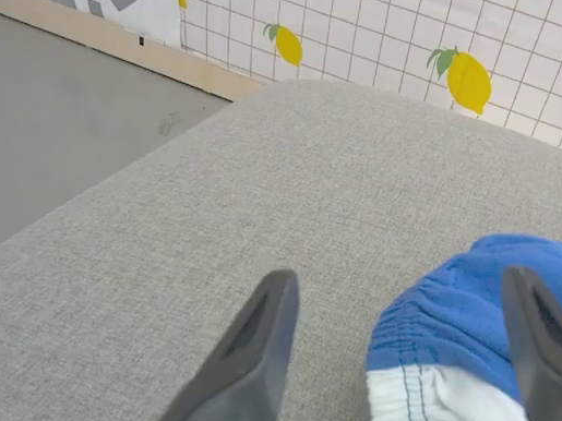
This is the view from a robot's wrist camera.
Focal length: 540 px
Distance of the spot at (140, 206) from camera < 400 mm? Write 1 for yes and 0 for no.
1

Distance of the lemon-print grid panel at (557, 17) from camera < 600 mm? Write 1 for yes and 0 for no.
0

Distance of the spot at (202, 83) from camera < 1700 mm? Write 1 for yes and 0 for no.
1

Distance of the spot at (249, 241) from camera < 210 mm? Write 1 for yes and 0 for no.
0

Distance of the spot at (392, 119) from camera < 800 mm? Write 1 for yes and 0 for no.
1

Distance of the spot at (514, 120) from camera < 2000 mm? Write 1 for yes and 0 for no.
1

